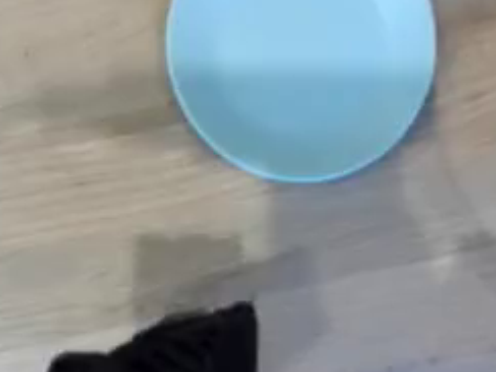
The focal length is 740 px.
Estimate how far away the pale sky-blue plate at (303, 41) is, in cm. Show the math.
Physical span ≈ 11.5 cm
Edges: (165, 42), (436, 42)
Span in the image = 436 - 165 = 271 px
Distance from the camera = focal length × physical span / span in the image = 740 × 11.5 / 271 = 31.4 cm
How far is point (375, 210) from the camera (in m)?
0.333
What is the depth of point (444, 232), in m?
0.336
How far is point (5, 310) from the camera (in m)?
0.328
